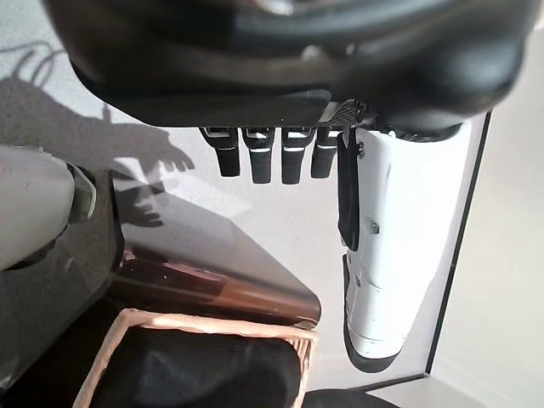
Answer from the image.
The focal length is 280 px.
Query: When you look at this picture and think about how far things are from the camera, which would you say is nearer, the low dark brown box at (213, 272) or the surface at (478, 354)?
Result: low dark brown box at (213, 272)
